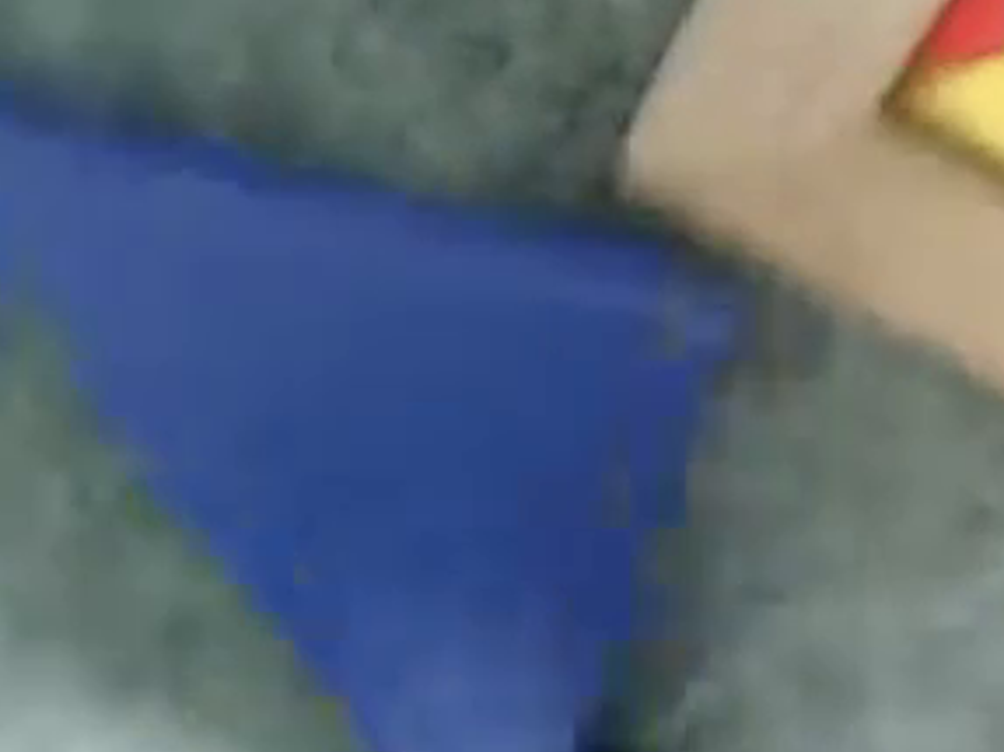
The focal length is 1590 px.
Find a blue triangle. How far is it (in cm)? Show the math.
Location: (414, 410)
Endpoints: (178, 512), (523, 220)
Size in the image = √((523 - 178)² + (512 - 220)²) = 452 px
Actual size ≈ 2.9 cm
Distance from the camera = focal length × actual size / size in the image = 1590 × 2.9 / 452 = 10.2 cm
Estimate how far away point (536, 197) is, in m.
0.103
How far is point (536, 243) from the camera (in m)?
0.100
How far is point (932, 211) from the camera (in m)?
0.099
